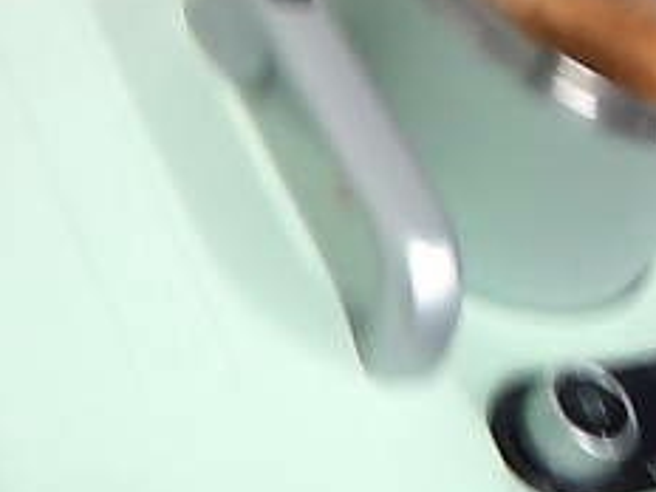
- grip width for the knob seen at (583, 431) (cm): 3.6
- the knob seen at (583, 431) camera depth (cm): 38.7
